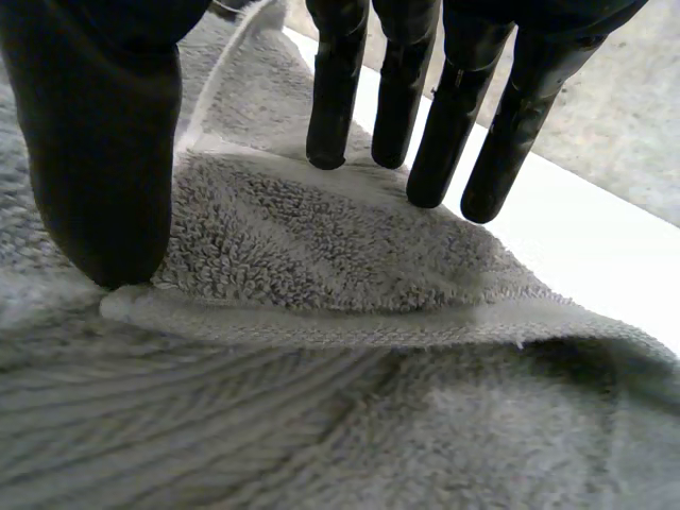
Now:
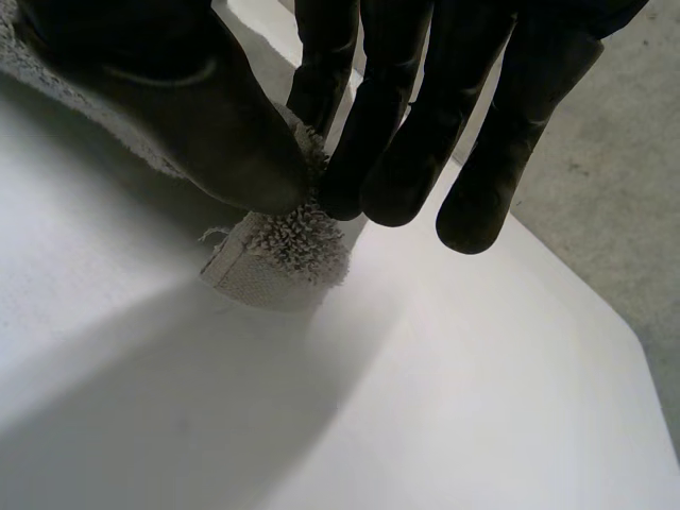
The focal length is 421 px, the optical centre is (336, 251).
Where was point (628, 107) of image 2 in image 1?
out of view
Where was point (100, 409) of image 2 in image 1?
out of view
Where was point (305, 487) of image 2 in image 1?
out of view
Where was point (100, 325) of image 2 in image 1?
out of view
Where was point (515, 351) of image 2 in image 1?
out of view
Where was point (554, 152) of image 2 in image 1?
out of view
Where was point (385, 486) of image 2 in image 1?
out of view
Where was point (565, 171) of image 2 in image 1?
out of view
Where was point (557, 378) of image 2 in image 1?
out of view
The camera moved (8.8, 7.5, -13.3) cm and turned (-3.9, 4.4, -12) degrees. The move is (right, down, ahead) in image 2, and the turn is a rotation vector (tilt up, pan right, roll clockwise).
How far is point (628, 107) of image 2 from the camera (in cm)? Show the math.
Same point in image 1: out of view, so can't triangulate
Depth by eye ≈ 54.1 cm
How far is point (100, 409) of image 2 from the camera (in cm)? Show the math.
Same point in image 1: out of view, so can't triangulate
Depth by eye ≈ 14.2 cm
